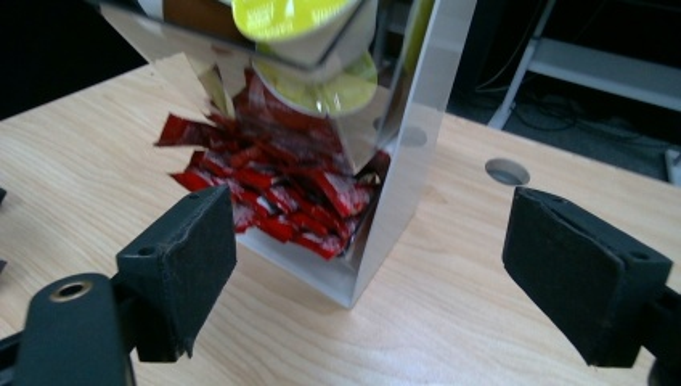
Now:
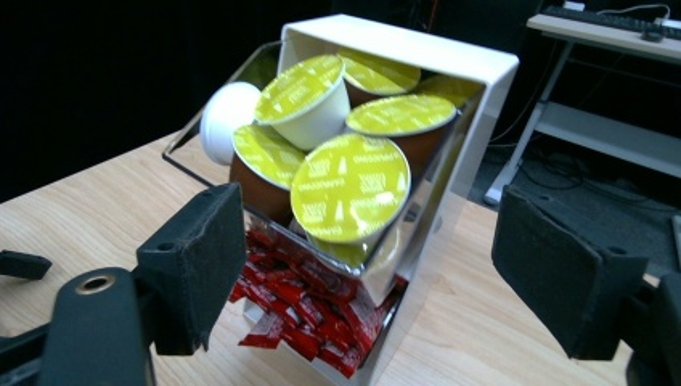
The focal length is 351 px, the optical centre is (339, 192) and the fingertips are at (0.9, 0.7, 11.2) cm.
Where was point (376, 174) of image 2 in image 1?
out of view
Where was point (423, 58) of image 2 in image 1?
out of view
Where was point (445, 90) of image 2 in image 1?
out of view
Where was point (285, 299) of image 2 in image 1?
[254, 187]
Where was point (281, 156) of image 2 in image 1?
out of view
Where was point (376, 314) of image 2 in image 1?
[356, 191]
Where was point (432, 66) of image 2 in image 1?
out of view
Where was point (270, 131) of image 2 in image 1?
out of view
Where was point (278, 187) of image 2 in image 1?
[218, 2]
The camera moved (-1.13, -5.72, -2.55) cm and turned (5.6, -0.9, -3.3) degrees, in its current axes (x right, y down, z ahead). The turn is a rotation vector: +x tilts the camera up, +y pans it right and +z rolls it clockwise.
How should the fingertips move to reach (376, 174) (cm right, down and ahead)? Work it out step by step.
Match in image 1: out of view, so can't triangulate
Depth ≈ 14.8 cm
Right of the camera = (x − centre x) × depth ÷ focal length = (376 − 339) × 14.8 ÷ 351 = 1.6 cm
Down from the camera = (y − centre y) × depth ÷ focal length = (174 − 192) × 14.8 ÷ 351 = -0.8 cm
Offset = (right, down, depth) − fingertips = (1.6, -0.8, 14.8) − (0.9, 0.7, 11.2) = (0.7, -1.5, 3.6) cm
Would closing now pinch that exact spot? no
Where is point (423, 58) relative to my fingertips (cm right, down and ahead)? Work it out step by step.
Match in image 1: out of view, so can't triangulate
Depth ≈ 19.4 cm
Right of the camera = (x − centre x) × depth ÷ focal length = (423 − 339) × 19.4 ÷ 351 = 4.6 cm
Down from the camera = (y − centre y) × depth ÷ focal length = (58 − 192) × 19.4 ÷ 351 = -7.4 cm
Offset = (right, down, depth) − fingertips = (4.6, -7.4, 19.4) − (0.9, 0.7, 11.2) = (3.7, -8.1, 8.2) cm
Would closing now pinch that exact spot? no
